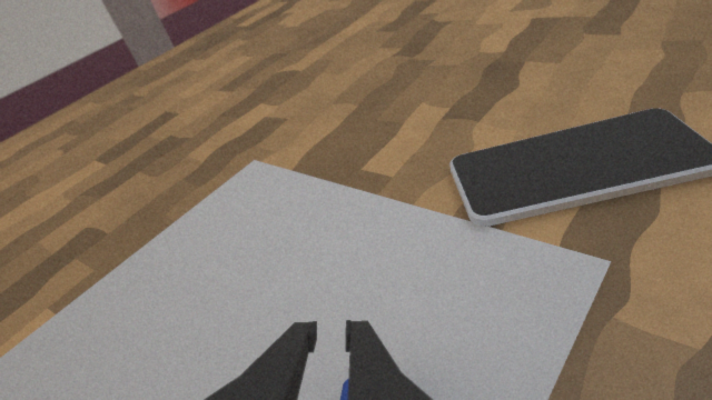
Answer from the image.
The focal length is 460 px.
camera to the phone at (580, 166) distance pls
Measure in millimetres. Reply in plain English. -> Maybe 274 mm.
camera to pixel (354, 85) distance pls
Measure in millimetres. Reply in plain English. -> Maybe 470 mm.
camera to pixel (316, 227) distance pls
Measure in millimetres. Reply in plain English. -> Maybe 305 mm.
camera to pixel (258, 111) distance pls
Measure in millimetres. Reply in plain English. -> Maybe 478 mm.
